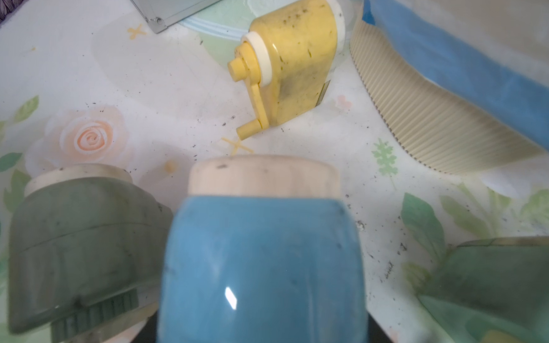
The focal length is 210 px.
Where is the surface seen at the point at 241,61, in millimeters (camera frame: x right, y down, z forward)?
(-24, -74, 150)

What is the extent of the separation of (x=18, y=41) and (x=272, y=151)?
0.33m

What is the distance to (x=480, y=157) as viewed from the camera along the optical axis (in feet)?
0.56

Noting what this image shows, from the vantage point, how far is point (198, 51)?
9.42 inches

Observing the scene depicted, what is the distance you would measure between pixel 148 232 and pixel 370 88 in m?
0.23

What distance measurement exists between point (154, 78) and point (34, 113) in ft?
0.40

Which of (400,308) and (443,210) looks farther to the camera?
(443,210)

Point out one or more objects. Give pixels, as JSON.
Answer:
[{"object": "blue sharpener", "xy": [261, 247]}]

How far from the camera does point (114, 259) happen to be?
0.09 meters

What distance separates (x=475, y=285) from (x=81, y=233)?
219 millimetres

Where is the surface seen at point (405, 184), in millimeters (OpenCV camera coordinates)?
(121, 11, 204)

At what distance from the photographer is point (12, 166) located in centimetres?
18.3

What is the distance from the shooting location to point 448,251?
7.37 inches

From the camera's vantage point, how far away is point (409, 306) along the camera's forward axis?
172 mm

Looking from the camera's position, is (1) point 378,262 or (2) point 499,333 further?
(1) point 378,262

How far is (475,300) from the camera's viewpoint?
13.0cm

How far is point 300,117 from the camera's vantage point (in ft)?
0.72

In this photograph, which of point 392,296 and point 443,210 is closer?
point 392,296
